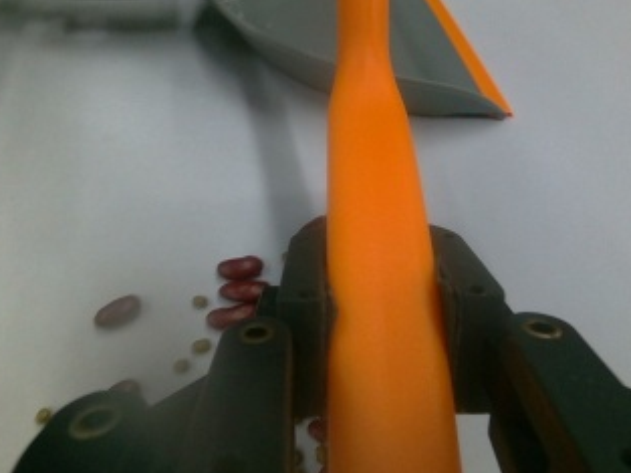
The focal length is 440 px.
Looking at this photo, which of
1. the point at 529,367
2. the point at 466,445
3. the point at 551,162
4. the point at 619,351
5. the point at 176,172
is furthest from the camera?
the point at 551,162

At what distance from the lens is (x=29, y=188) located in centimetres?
17.7

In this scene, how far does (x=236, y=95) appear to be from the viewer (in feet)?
0.715

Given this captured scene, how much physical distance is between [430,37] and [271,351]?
0.239 metres

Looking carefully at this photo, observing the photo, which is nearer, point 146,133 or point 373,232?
point 373,232

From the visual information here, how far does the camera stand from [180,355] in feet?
0.472

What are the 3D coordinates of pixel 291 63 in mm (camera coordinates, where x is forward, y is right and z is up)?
(207, -11, 82)

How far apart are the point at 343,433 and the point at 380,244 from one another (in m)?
0.033

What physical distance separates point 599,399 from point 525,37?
28.1cm

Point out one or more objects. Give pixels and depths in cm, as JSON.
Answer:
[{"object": "dustpan", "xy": [309, 35], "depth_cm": 24.6}]

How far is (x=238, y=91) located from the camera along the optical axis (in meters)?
0.219

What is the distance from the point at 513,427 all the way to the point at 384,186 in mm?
47

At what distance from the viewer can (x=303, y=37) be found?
9.63 inches

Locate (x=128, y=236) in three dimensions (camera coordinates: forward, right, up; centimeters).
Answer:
(16.8, -7.1, 0.0)

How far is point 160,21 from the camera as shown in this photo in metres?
0.247

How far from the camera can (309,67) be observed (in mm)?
203

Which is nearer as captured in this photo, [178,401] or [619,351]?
[178,401]

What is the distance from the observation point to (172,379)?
0.457 feet
